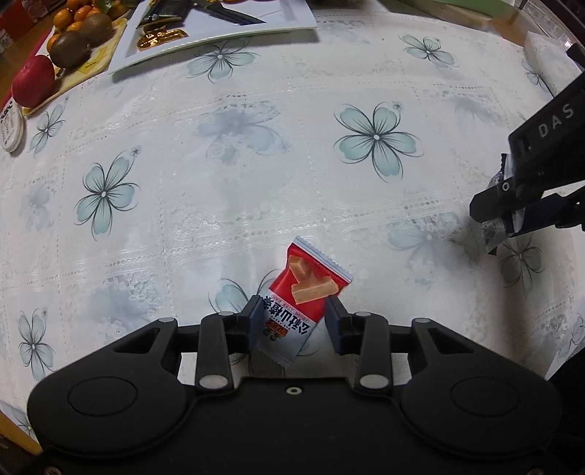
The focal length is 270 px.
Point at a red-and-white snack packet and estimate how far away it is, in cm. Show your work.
Position in the image: (295, 297)
Opposite edges: (258, 348), (325, 256)
Size in the image = sqrt((325 - 258)**2 + (348 - 256)**2) = 114 px
Physical size ~ 7.8 cm
Distance = focal length * physical size / size in the image = 270 * 7.8 / 114 = 18.5 cm
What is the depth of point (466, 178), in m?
0.21
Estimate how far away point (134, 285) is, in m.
0.18
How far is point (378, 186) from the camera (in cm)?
20.8
